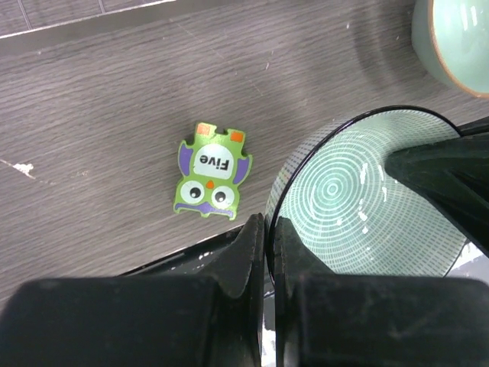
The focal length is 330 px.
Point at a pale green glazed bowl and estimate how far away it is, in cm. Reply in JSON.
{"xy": [481, 40], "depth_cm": 28.4}
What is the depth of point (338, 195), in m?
0.182
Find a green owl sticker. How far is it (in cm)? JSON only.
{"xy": [213, 162], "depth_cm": 24.5}
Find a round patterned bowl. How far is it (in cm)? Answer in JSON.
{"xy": [371, 228], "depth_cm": 18.8}
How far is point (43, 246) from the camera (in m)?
0.240
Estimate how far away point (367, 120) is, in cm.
14.0
